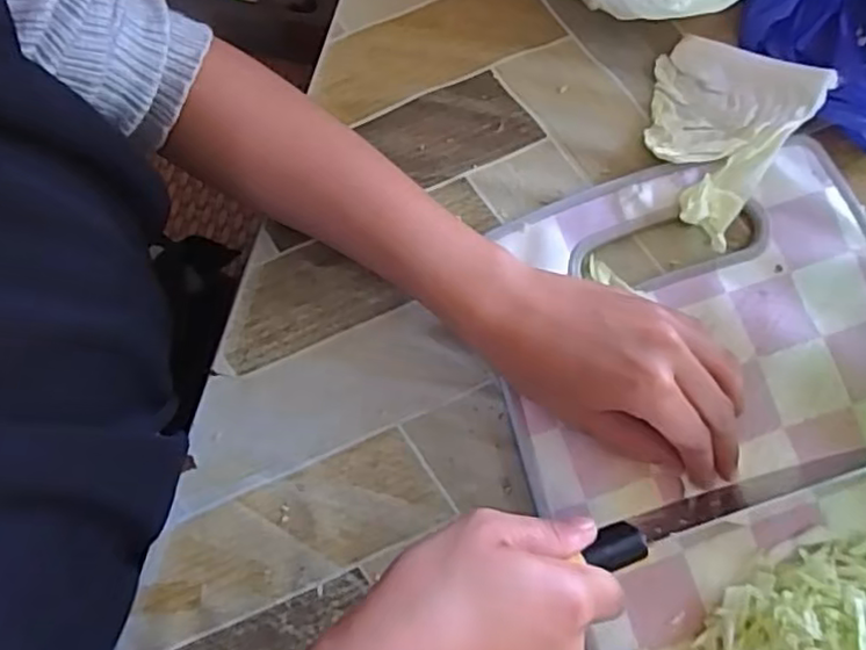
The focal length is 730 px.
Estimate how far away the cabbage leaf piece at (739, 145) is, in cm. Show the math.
Edges: (834, 72), (712, 250)
True size: about 11.9 cm
Apparent size = sqrt((834 - 712)^2 + (250 - 72)^2) = 216 px
Depth = focal length * true size / apparent size = 730 * 11.9 / 216 = 40.2 cm
